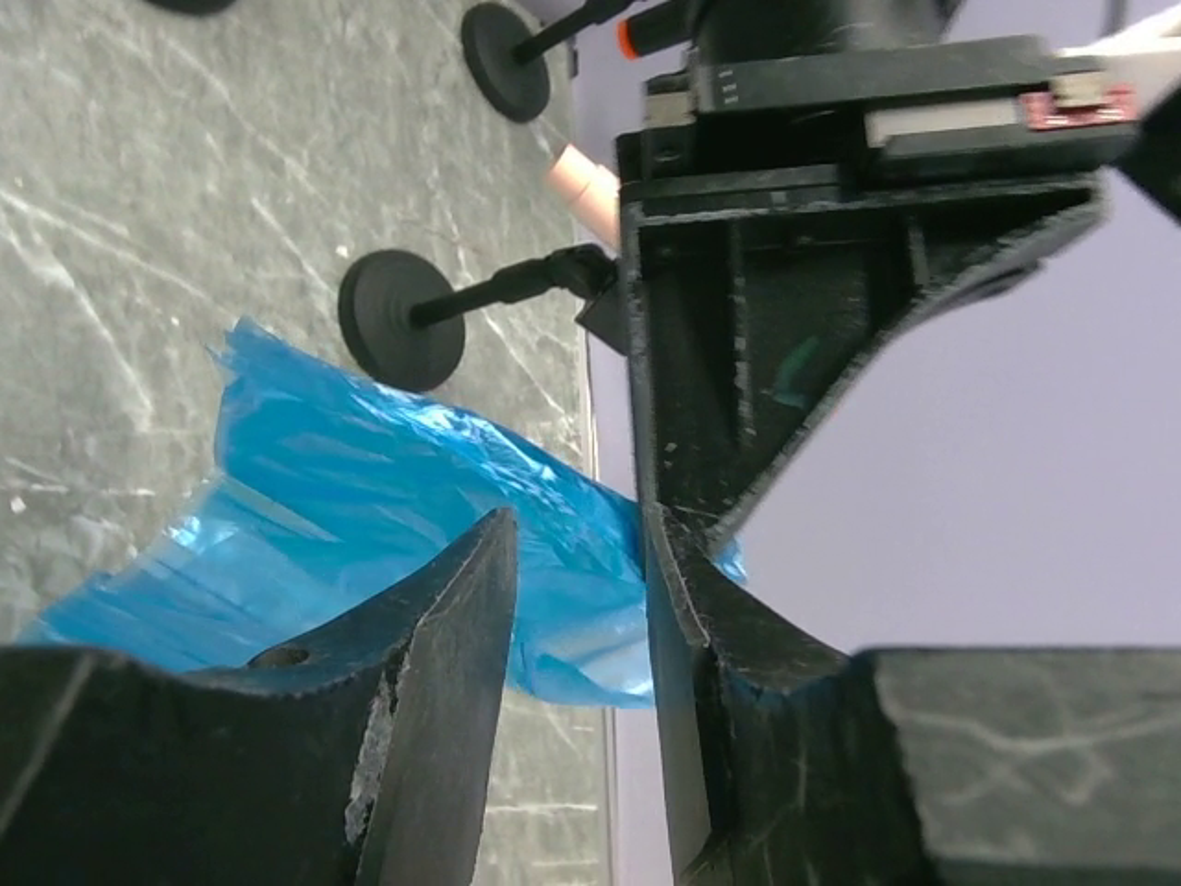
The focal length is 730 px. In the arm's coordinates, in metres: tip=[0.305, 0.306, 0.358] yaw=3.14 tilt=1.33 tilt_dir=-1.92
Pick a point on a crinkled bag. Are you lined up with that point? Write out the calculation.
Crinkled bag: pixel (382, 460)
Spot straight below the gripper: (21, 592)
Error right in the picture ≈ -0.018 m, after correcting for the viewing angle (in raw pixels, the point is right of the landing spot)
Error up in the picture ≈ 0.017 m
Picture right, in the arm's axes = (cos(yaw), sin(yaw)) = (cos(3.14), sin(3.14)) = (-1.000, 0.002)
Picture up, in the arm's axes = (-sin(yaw), cos(yaw)) = (-0.002, -1.000)
Move = error right × picture right + error up × picture up = -0.018 × (-1.000, 0.002) + 0.017 × (-0.002, -1.000) = (0.018, -0.017) m
Target = tip + move = (0.305, 0.306) + (0.018, -0.017) = (0.323, 0.289) m
Distance to move = √(0.018² + (-0.017)²) = 0.025 m
Lined up (within 0.02 m)? 0.025 ≥ 0.02, so no
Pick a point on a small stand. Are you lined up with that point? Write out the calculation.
Small stand: pixel (399, 312)
Spot straight below the gripper: (21, 592)
Error right in the picture ≈ 0.187 m
Error up in the picture ≈ 0.212 m
Picture right, in the arm's axes = (cos(yaw), sin(yaw)) = (cos(3.14), sin(3.14)) = (-1.000, 0.002)
Picture up, in the arm's axes = (-sin(yaw), cos(yaw)) = (-0.002, -1.000)
Move = error right × picture right + error up × picture up = 0.187 × (-1.000, 0.002) + 0.212 × (-0.002, -1.000) = (-0.187, -0.212) m
Target = tip + move = (0.305, 0.306) + (-0.187, -0.212) = (0.118, 0.094) m
Distance to move = √((-0.187)² + (-0.212)²) = 0.283 m
Lined up (within 0.02 m)? 0.283 ≥ 0.02, so no
